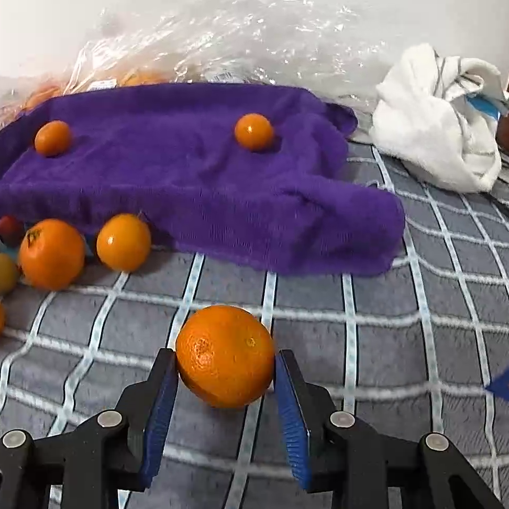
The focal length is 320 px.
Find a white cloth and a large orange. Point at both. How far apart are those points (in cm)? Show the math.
White cloth: at (427, 124), depth ≈ 19.9 cm
Large orange: at (223, 349), depth ≈ 10.5 cm
Gap in the image plane ≈ 21.6 cm
Depth gap = 19.9 − 10.5 = 9.4 cm
Straight-line distance = √(gap in the image plane² + depth gap²) = √(21.6² + 9.4²) = 23.6 cm
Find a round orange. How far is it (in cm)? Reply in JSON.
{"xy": [52, 252], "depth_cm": 16.0}
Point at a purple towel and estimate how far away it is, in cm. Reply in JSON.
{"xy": [156, 152], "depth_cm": 26.7}
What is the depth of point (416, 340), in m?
0.140
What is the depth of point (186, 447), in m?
0.120
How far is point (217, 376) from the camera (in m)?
0.101
